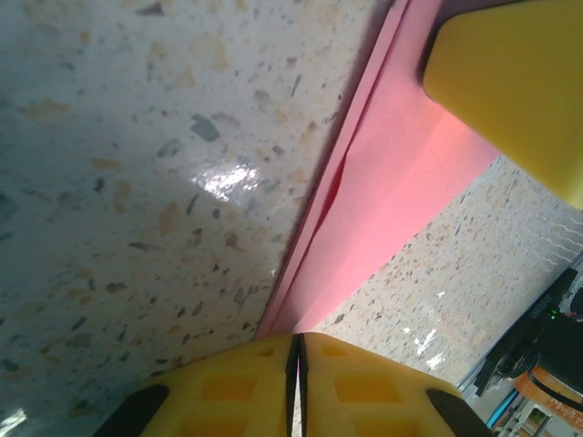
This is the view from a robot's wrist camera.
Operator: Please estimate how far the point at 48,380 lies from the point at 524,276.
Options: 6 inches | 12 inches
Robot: 12 inches
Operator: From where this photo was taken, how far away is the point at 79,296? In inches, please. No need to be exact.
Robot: 2 inches
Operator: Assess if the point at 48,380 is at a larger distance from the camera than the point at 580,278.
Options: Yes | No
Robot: No
